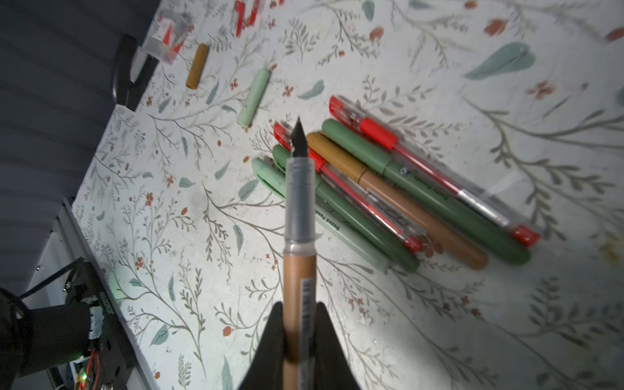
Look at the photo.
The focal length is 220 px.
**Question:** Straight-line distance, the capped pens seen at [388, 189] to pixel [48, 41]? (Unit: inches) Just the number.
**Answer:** 23.3

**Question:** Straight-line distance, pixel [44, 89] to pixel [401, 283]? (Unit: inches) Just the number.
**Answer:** 24.4

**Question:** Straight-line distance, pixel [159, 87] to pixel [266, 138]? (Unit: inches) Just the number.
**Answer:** 10.1

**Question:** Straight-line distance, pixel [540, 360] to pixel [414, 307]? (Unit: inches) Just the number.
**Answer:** 2.1

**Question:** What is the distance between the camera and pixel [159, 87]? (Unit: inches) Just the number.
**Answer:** 13.7

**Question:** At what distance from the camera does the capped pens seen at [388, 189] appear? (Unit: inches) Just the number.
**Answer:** 5.6

